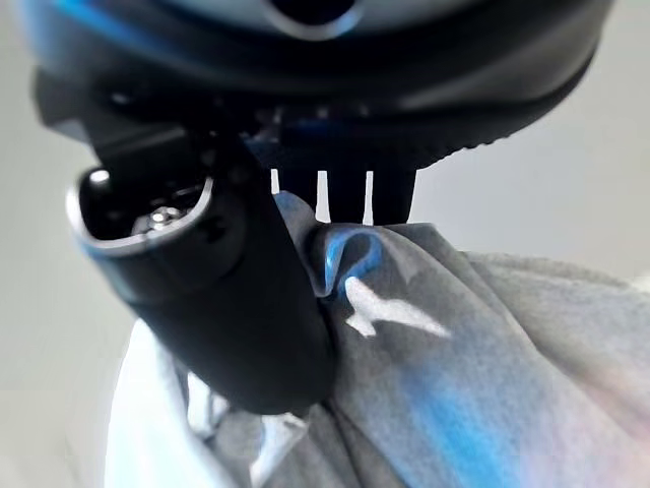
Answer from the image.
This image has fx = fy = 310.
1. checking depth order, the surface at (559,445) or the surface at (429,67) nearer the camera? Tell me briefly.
Should be the surface at (429,67).
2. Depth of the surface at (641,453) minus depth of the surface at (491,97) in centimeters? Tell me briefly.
My estimate is 2.9 cm.
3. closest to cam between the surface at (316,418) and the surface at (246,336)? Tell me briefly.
Pretty sure it's the surface at (246,336).
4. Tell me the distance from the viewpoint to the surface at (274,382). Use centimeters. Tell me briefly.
7.9 cm from the camera.
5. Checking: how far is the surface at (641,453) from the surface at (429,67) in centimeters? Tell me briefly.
Around 13.0 cm, point to point.
